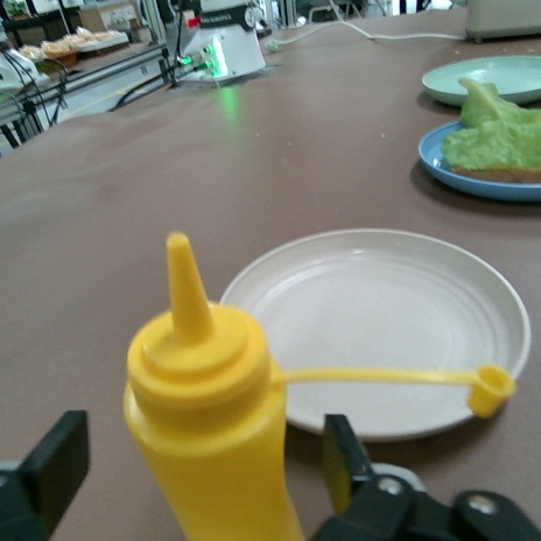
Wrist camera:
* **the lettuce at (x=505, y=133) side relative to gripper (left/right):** right
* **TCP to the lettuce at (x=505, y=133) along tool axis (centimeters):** 30.5
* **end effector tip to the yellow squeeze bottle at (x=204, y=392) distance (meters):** 0.054
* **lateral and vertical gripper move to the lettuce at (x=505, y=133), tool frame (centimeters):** right: 28.1, up: 15.6
